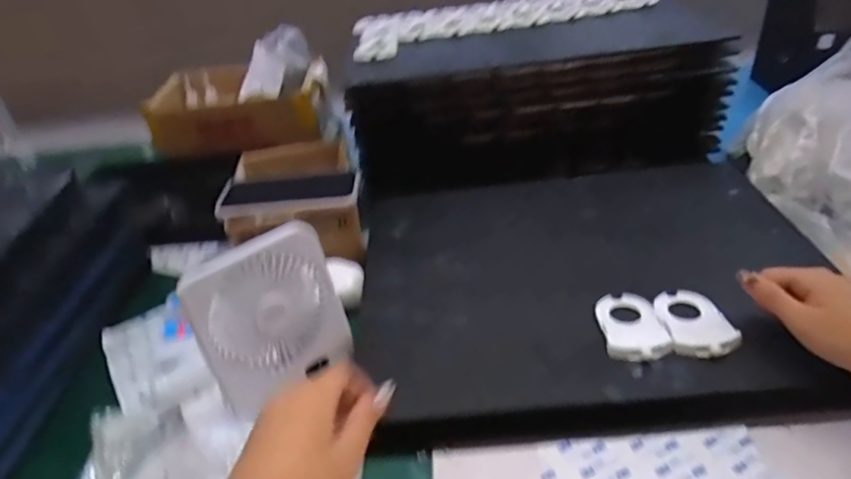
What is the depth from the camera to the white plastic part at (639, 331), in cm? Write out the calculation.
Opposite edges: (596, 302), (672, 350)
Physical span parallel to the image plane ≈ 8.4 cm
Apparent span = √((672 − 596)² + (350 − 302)²) = 90 px
Focal length ≈ 550 px
Depth = focal length × physical span / apparent span = 550 × 8.4 / 90 = 51.3 cm
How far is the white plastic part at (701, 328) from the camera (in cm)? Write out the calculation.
Opposite edges: (660, 293), (722, 356)
Physical span parallel to the image plane ≈ 8.2 cm
Apparent span = √((722 − 660)² + (356 − 293)²) = 88 px
Depth = focal length × physical span / apparent span = 550 × 8.2 / 88 = 51.2 cm
